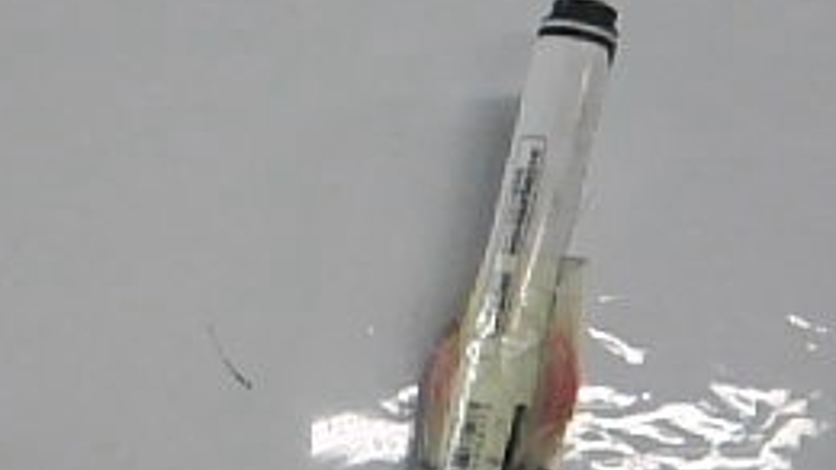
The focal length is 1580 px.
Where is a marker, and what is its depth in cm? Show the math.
Position in the image: (503, 336)
Endpoints: (461, 335), (543, 355)
Span in pixels = sqrt((543 - 461)**2 + (355 - 335)**2) = 84 px
True span ~ 1.6 cm
Depth = focal length * true span / span in pixels = 1580 * 1.6 / 84 = 30.1 cm
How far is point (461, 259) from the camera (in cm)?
32.3
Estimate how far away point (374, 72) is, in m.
0.32
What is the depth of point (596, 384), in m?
0.32
